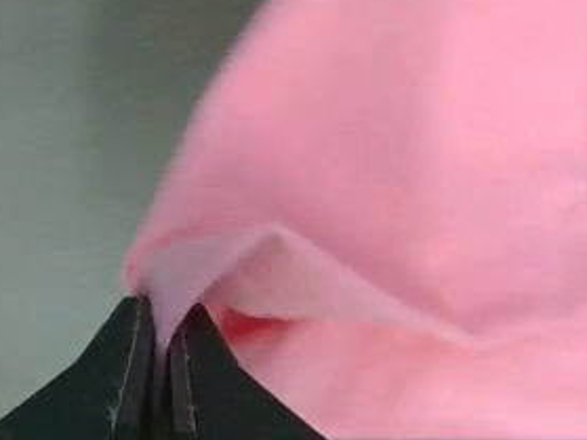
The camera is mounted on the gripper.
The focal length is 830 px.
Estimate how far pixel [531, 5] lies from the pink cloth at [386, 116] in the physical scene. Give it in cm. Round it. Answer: Approx. 4 cm.
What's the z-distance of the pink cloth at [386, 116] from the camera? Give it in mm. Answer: Approx. 199 mm.
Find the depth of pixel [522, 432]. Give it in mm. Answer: Approx. 235 mm.
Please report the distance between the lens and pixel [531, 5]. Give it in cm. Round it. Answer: Approx. 20 cm.
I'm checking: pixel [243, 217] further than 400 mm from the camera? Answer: No.
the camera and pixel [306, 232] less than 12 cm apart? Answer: No.
